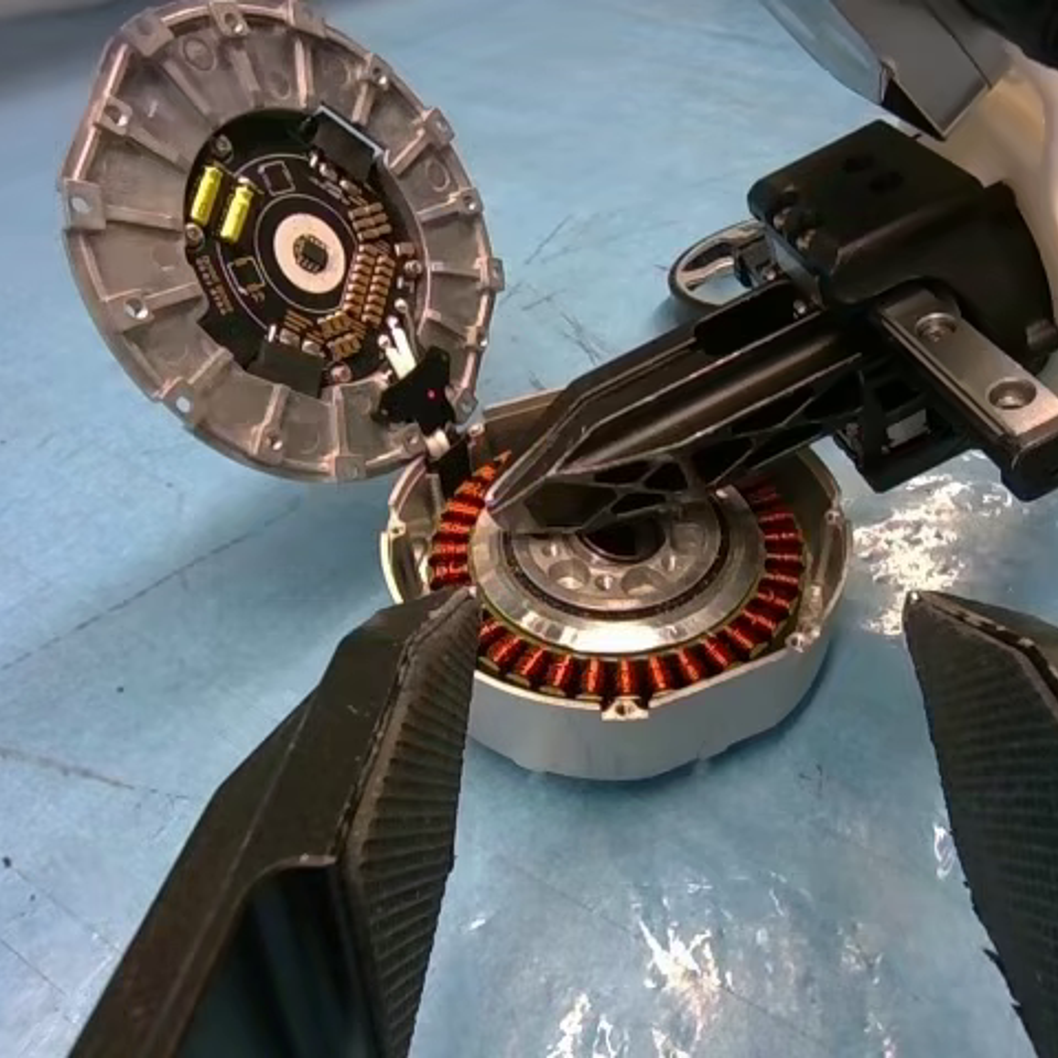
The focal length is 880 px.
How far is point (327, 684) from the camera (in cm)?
7.8
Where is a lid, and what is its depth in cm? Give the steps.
Location: (292, 276)
Edges: (94, 88), (472, 396)
Size in the image = √((472 − 94)² + (396 − 88)²) = 488 px
Real size ≈ 8.8 cm
Distance = focal length × real size ÷ size in the image = 880 × 8.8 ÷ 488 = 15.9 cm
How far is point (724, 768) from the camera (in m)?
0.17
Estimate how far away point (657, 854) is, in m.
0.16
